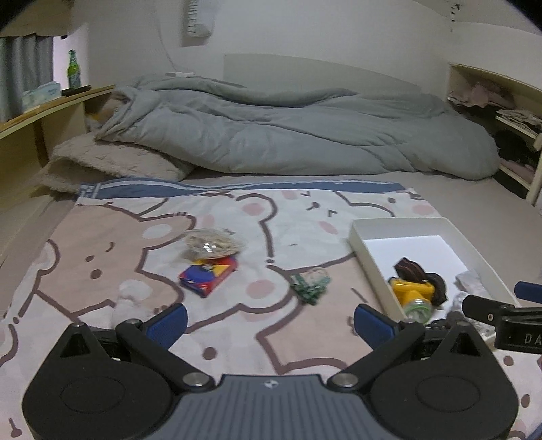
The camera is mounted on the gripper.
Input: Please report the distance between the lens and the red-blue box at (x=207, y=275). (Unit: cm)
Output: 39.9 centimeters.
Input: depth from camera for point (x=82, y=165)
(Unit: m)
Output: 0.537 meters.
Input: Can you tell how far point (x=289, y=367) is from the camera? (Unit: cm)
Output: 28.6 centimeters.
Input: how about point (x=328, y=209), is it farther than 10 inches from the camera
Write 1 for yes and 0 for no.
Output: 1
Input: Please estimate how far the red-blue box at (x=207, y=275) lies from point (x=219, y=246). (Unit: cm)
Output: 5.4 centimeters.
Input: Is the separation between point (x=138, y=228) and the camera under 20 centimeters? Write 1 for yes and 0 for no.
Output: 0
